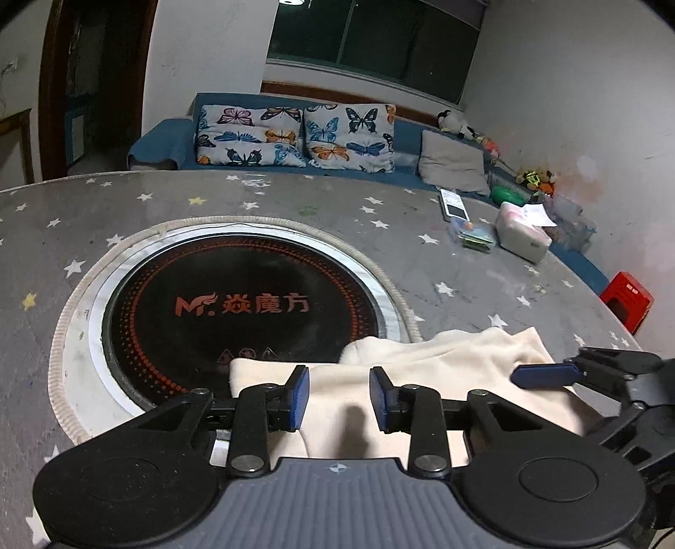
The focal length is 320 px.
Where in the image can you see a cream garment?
(422,372)

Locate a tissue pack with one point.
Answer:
(521, 232)

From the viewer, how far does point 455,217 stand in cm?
50.6

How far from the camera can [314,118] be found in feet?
5.580

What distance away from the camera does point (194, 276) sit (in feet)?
0.874

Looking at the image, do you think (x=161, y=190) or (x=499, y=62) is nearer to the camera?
(x=161, y=190)

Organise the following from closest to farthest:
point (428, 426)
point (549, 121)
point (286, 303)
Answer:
point (428, 426) → point (286, 303) → point (549, 121)

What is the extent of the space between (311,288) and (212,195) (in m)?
0.232

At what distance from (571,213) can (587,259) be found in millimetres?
350

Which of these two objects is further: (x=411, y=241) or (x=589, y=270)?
(x=589, y=270)

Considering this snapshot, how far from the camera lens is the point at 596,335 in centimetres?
34.0

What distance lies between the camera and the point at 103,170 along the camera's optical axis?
197.0 centimetres

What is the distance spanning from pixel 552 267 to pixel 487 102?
2855 mm

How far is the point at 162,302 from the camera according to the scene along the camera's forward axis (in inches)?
9.14

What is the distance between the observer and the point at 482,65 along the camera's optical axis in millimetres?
2299

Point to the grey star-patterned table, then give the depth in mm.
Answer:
(295, 199), 439 mm

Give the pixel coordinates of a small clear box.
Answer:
(473, 237)

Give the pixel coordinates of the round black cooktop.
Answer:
(241, 308)

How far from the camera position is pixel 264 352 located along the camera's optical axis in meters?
0.221

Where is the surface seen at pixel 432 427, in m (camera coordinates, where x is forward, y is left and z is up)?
(0.079, -0.026, -0.036)

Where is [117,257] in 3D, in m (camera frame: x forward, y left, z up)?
(0.257, 0.224, 0.040)

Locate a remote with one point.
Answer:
(454, 205)
